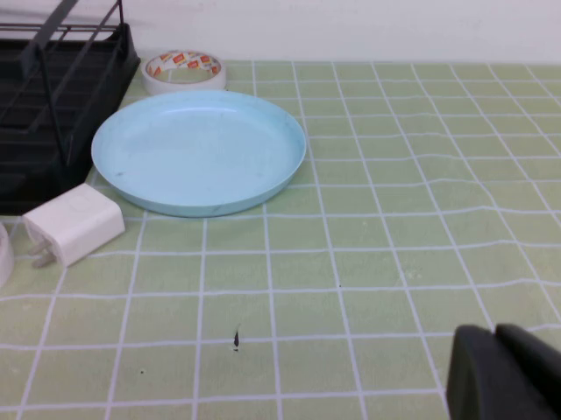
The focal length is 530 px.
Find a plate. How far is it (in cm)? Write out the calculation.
Position in the image: (199, 153)
Endpoints: (92, 154), (304, 154)
Size in the image = 304 − 92 = 212 px
Actual size ≈ 18.6 cm
Distance = focal length × actual size / size in the image = 530 × 18.6 / 212 = 46.5 cm
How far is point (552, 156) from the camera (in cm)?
52.1
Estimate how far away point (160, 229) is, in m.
0.417
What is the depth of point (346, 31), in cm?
64.4
